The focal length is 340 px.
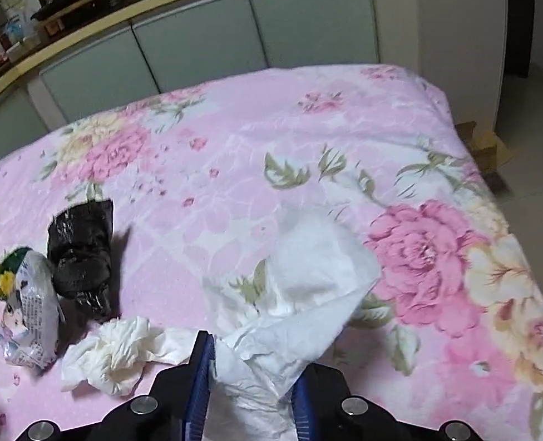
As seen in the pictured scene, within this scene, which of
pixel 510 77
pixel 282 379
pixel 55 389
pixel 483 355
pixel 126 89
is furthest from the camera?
pixel 510 77

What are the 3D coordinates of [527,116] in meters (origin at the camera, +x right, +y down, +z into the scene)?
(1.322, -0.577, 1.344)

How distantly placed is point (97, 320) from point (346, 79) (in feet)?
1.041

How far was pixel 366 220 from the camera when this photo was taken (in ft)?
0.649

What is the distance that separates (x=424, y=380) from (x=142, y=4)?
1.098m

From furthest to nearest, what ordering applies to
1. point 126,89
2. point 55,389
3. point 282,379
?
point 126,89 → point 55,389 → point 282,379

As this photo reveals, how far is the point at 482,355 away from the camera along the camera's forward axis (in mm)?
129

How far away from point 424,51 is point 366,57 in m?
0.305

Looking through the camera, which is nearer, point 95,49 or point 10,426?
point 10,426

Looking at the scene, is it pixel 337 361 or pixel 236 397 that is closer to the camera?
pixel 236 397

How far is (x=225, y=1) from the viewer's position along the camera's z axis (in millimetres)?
862

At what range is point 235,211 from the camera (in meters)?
0.228

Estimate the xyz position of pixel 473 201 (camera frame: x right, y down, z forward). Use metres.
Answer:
(0.130, -0.016, 0.193)

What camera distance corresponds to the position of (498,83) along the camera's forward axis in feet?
2.743

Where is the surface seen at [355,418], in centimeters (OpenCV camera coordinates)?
(2.0, 4.5, 6.7)

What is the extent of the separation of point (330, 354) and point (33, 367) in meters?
0.193

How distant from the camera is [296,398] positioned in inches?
3.34

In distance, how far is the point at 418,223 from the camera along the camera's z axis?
0.618 ft

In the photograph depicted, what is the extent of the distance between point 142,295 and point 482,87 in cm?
108.4

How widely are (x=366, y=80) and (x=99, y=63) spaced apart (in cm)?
94.8

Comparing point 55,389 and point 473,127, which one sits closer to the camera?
point 55,389

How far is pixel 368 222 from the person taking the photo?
0.645ft

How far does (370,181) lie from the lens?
0.220 m
